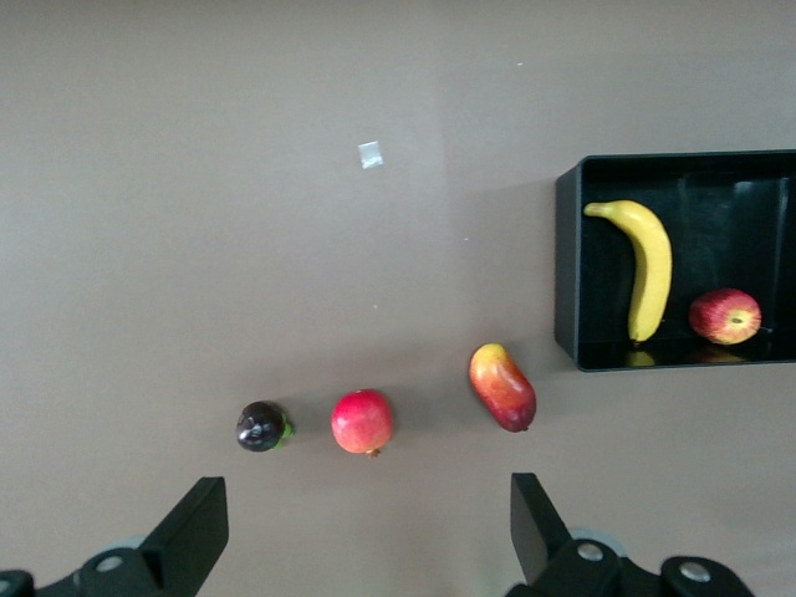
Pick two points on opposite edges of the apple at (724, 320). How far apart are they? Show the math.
Actual size ≈ 7.1 cm
Opposite edges: (724, 287), (724, 343)
Apparent size = 343 - 287 = 56 px
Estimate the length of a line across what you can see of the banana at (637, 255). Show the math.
Actual size ≈ 16.3 cm
Opposite edges: (617, 201), (661, 320)
Apparent size = √((661 - 617)² + (320 - 201)²) = 127 px
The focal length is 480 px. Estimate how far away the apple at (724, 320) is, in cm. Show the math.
Depth = focal length · actual size / apparent size = 480 · 7.1 / 56 = 60.9 cm
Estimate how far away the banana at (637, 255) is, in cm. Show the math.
Depth = focal length · actual size / apparent size = 480 · 16.3 / 127 = 61.6 cm
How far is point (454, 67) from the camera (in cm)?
59.1
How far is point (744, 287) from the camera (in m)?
0.65
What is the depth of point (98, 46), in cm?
57.8
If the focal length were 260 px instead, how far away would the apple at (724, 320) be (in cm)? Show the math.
Depth = focal length · actual size / apparent size = 260 · 7.1 / 56 = 33.0 cm
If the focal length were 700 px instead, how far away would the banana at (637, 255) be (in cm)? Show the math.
Depth = focal length · actual size / apparent size = 700 · 16.3 / 127 = 89.8 cm
